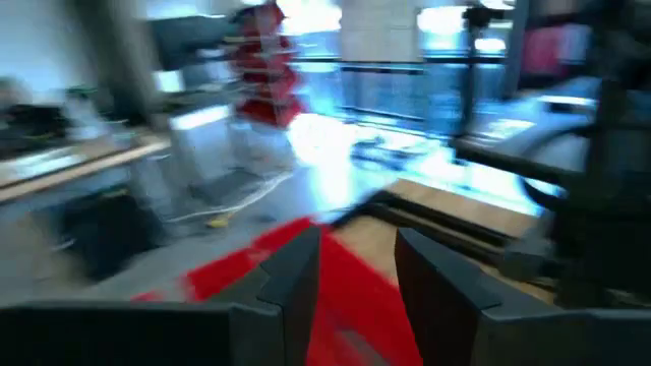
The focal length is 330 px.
Q1. Tell me if the red bins at (x=346, y=295) is nearer to the camera than 0.88 ft.
A1. Nope

Q2. What is the depth value of pixel (x=38, y=88)?
A2. Approx. 8.6 ft

Q3. Quick one: pixel (x=323, y=93) or pixel (x=64, y=132), which is farther out from the camera?
A3. Pixel (x=323, y=93)

Q4. Find the depth of pixel (x=449, y=246).
A4. Approx. 1.9 ft

Q5. In the actual world, pixel (x=64, y=132) is how far from the red bins at (x=346, y=295)?
A5. Approx. 9.8 ft

Q6. Report the depth value at pixel (x=366, y=293).
A6. Approx. 1.4 ft

Q7. Pixel (x=315, y=131) — depth?
A7. Approx. 13.2 ft

